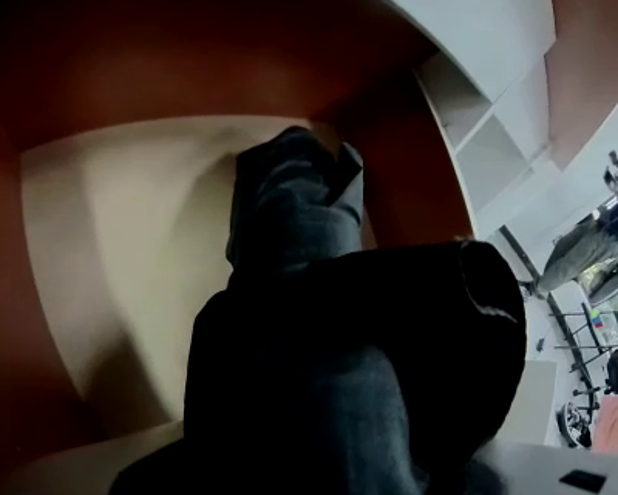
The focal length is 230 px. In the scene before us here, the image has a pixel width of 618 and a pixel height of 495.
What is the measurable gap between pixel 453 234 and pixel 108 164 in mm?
258

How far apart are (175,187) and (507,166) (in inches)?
28.16

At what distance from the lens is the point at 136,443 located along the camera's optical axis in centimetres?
8.8

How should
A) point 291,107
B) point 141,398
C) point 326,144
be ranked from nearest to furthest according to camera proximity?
point 141,398 → point 291,107 → point 326,144

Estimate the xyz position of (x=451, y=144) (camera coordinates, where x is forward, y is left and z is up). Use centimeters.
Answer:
(17.7, -11.7, 9.0)

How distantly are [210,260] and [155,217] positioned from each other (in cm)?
4.5

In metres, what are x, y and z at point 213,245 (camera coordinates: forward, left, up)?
(0.152, 0.063, 0.003)

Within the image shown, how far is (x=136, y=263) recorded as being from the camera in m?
0.122

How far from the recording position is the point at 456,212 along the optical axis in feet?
0.583

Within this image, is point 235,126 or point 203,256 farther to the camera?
point 235,126

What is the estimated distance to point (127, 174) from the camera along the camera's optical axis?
0.130 m

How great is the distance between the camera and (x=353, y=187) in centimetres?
14.1

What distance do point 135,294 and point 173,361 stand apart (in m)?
0.046

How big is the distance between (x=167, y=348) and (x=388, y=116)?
25.4cm

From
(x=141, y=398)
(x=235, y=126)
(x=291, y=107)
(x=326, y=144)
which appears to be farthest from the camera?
(x=326, y=144)

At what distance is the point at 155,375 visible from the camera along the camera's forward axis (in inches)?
4.33

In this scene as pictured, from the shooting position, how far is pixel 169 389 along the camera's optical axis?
0.366ft

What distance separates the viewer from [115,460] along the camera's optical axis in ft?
0.250

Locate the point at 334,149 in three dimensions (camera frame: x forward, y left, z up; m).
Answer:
(0.237, -0.025, 0.101)

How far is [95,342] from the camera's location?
0.317 feet

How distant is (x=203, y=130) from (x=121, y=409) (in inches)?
7.71

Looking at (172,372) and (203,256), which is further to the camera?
(203,256)

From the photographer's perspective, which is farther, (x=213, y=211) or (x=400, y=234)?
(x=400, y=234)
